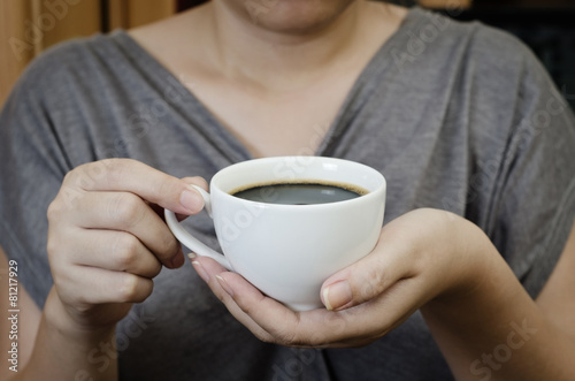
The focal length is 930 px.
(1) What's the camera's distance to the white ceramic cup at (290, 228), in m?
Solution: About 0.487 m from the camera.
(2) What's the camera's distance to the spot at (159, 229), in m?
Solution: About 0.542 m from the camera.
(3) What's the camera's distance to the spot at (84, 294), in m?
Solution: About 0.561 m from the camera.
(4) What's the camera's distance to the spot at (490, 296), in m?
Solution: About 0.620 m from the camera.
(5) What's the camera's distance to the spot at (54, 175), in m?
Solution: About 0.726 m from the camera.
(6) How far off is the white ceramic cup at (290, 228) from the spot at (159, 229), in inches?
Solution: I'd say 3.7 in.
